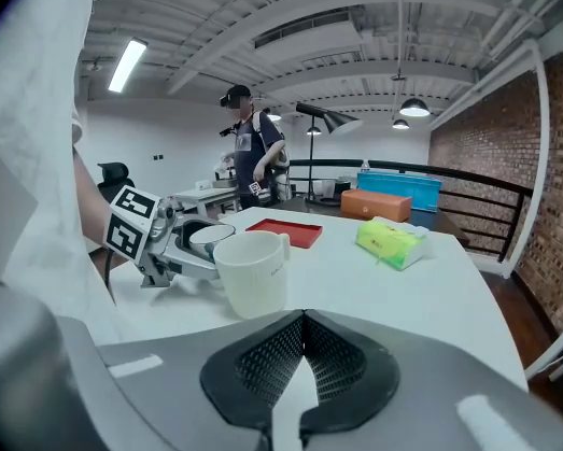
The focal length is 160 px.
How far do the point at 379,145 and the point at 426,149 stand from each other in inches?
65.83

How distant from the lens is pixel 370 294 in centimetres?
22.0

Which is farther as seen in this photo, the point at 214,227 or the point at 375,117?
the point at 375,117

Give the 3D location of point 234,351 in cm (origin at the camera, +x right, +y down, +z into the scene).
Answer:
(-2.0, 5.0, 5.5)

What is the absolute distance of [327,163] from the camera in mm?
1697

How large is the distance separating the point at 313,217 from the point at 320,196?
343mm

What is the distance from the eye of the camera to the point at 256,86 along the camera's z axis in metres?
3.538

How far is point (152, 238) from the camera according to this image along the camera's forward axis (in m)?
0.213

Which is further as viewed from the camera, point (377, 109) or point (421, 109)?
point (377, 109)

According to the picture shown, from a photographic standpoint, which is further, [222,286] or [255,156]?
[255,156]

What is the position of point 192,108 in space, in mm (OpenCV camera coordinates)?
(-2187, -2758, 3212)

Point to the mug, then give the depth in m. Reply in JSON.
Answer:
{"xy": [250, 272], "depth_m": 0.172}

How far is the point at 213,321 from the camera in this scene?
207mm

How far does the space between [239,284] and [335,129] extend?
2.274ft

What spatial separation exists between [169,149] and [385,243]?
164.73 inches

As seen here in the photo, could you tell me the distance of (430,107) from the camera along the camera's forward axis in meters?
2.718

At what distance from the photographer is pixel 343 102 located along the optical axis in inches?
160.04

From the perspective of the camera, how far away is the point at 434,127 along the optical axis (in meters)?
3.487
